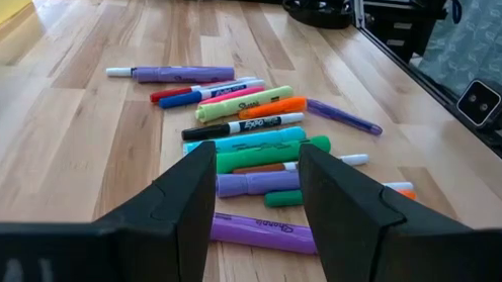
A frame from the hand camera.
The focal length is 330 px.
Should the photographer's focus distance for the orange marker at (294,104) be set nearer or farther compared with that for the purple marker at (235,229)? farther
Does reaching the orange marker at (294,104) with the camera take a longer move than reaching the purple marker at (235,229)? yes
